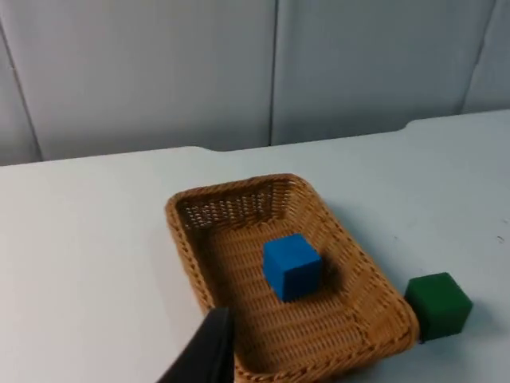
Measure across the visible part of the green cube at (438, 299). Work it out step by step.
Physical size ≈ 6.9 cm
Opposite edges: (430, 275), (451, 335)
Apparent size = √((451 - 430)² + (335 - 275)²) = 64 px
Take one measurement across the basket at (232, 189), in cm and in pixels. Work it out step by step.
Physical size ≈ 19.4 cm
Opposite edges: (201, 308), (359, 244)
Apparent size = √((359 - 201)² + (308 - 244)²) = 170 px
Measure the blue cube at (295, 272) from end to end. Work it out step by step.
Physical size ≈ 7.2 cm
Opposite edges: (280, 238), (305, 294)
Apparent size = √((305 - 280)² + (294 - 238)²) = 61 px
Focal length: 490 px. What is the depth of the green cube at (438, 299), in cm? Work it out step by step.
Distance from the camera = focal length × physical size / apparent size = 490 × 6.9 / 64 = 52.8 cm
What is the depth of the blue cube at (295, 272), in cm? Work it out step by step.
Distance from the camera = focal length × physical size / apparent size = 490 × 7.2 / 61 = 57.8 cm
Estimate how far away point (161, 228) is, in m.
0.677
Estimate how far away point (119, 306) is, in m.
0.567
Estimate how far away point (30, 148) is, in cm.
82.5
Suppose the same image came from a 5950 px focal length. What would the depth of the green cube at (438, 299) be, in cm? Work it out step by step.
Distance from the camera = focal length × physical size / apparent size = 5950 × 6.9 / 64 = 641.5 cm
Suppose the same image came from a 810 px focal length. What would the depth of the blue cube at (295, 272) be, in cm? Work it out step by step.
Distance from the camera = focal length × physical size / apparent size = 810 × 7.2 / 61 = 95.6 cm
